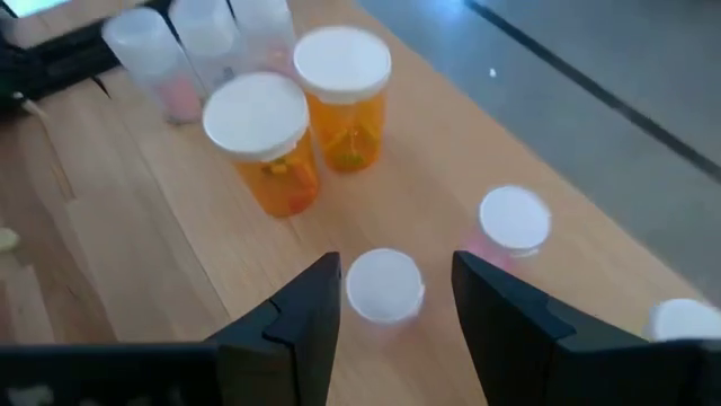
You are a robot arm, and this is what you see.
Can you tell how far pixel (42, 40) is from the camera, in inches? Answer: About 18.9 in
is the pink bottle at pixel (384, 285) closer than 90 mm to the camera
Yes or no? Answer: No
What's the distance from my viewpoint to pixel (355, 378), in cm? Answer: About 16.8 cm
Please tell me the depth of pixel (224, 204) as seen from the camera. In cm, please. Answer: About 21.1 cm
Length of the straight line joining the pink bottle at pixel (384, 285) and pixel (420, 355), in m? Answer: About 0.066 m
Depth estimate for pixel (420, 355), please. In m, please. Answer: About 0.172 m
